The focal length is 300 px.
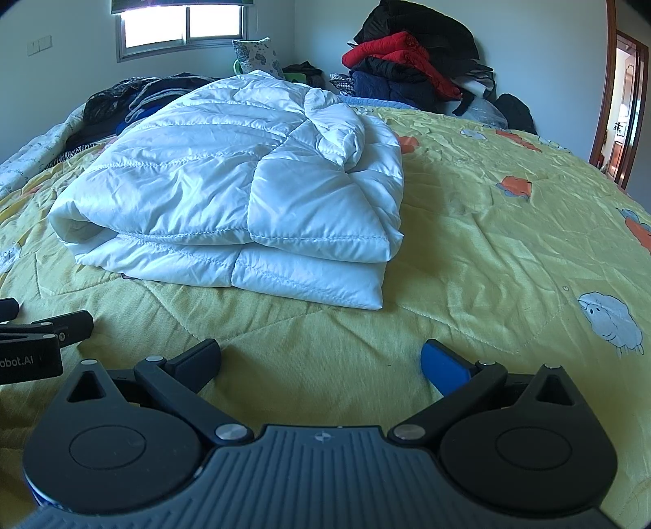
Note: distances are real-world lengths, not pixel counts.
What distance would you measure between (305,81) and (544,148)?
207.6 cm

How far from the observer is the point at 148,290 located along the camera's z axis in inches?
6.99

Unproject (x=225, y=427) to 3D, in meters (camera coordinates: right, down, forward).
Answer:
(-0.021, 0.034, 0.058)

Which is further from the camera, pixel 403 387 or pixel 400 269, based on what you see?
pixel 400 269

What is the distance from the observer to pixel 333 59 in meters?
2.167

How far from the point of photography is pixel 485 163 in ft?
1.265

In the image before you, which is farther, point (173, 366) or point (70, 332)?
point (70, 332)

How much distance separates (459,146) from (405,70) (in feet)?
3.835

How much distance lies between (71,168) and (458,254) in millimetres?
747

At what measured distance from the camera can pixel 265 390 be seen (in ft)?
0.418

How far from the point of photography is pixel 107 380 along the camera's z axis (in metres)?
0.066

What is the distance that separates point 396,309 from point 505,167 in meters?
0.373

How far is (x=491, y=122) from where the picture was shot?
1340 millimetres

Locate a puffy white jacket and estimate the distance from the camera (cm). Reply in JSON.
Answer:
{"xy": [236, 195], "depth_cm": 14.1}

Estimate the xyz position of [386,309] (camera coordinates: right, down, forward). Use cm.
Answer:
(3.6, 2.0, 16.5)

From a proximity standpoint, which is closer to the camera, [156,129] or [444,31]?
[156,129]

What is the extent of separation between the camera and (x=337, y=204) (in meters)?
0.145

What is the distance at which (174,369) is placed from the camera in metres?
0.087

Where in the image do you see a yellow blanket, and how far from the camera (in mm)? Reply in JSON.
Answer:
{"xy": [488, 228], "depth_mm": 234}
